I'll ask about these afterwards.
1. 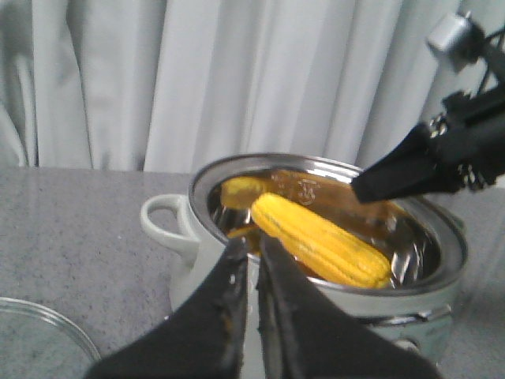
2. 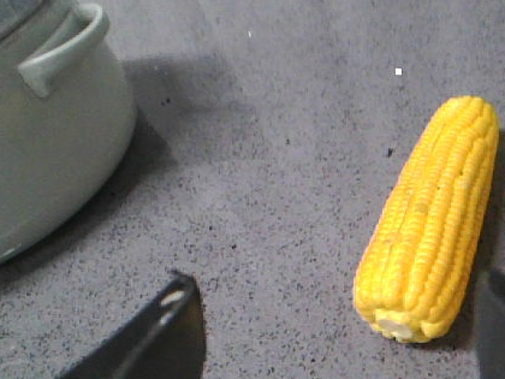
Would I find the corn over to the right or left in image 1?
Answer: Right
